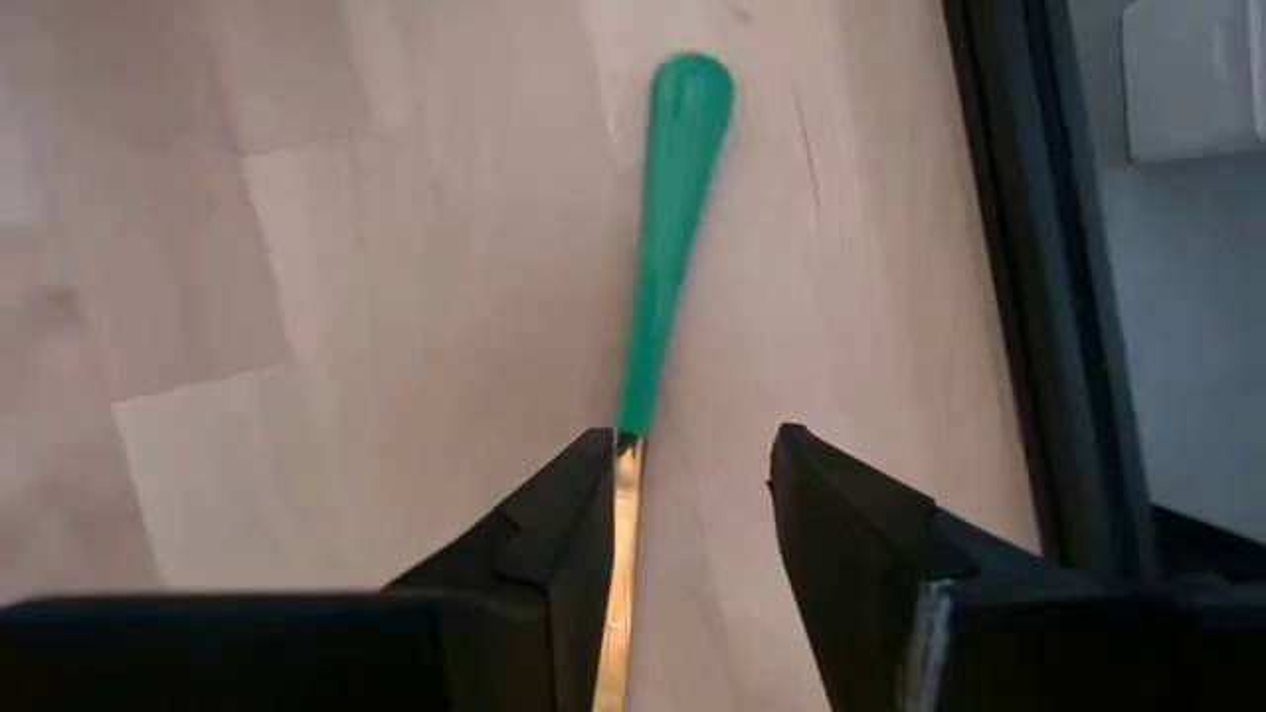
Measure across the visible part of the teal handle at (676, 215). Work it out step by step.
Actual span ≈ 10.1 cm
Endpoints: (651, 421), (697, 54)
Span in the image = sqrt((697 - 651)^2 + (421 - 54)^2) = 370 px
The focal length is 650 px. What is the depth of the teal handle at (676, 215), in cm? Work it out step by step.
Depth = focal length * actual span / span in the image = 650 * 10.1 / 370 = 17.7 cm
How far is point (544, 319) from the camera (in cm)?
17.6
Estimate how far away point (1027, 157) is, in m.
0.174
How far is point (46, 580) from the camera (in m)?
0.164
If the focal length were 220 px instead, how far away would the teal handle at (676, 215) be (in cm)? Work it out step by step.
Depth = focal length * actual span / span in the image = 220 * 10.1 / 370 = 6.0 cm
